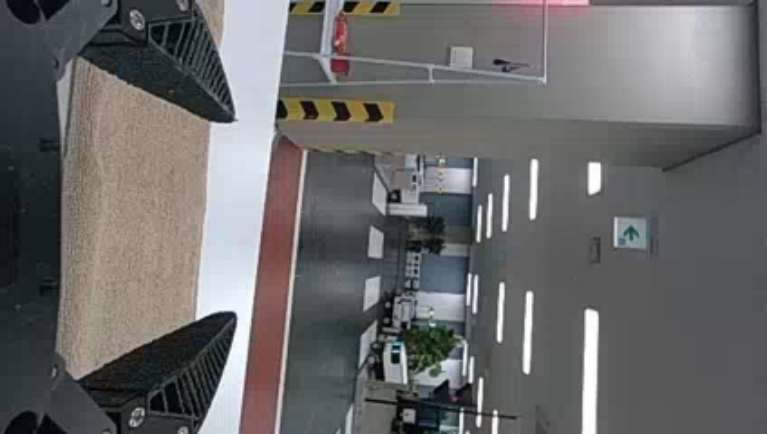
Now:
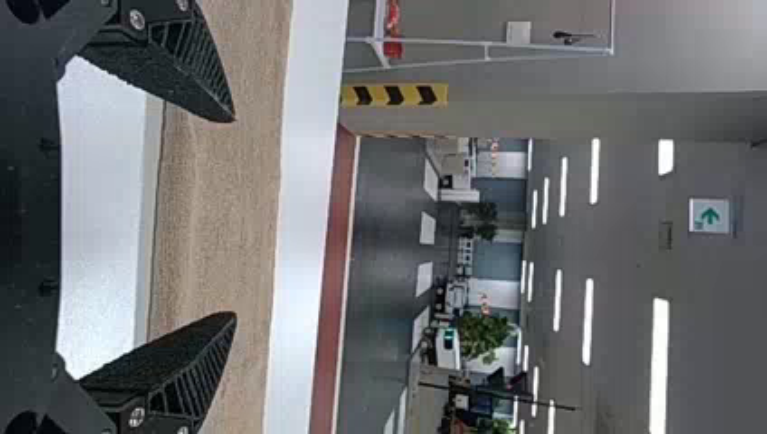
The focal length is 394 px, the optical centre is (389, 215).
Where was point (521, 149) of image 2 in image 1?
[467, 165]
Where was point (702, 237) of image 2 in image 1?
[625, 253]
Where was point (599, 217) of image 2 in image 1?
[537, 233]
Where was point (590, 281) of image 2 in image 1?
[530, 293]
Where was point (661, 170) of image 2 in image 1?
[590, 190]
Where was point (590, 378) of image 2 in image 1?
[530, 387]
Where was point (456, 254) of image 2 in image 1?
[404, 267]
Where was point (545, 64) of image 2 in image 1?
[485, 88]
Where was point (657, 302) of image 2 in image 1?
[588, 313]
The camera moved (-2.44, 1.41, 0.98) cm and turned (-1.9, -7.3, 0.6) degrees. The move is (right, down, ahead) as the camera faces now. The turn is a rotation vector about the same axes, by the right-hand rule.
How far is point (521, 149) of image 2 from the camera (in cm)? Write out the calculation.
Match in image 1: (467, 165)
Lens distortion: small
With the camera's turn undone = (467, 165) rotated by (1.9, 7.3, -0.6) degrees = (521, 149)
Parallax in x = 521 - 521 = 0 px, too small to triangulate
Depth ≈ 1182.8 cm
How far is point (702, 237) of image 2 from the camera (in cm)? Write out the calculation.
Match in image 1: (625, 253)
Lens distortion: small
With the camera's turn undone = (625, 253) rotated by (1.9, 7.3, -0.6) degrees = (699, 240)
Parallax in x = 699 - 702 = -3 px, too small to triangulate
Depth ≈ 301.2 cm
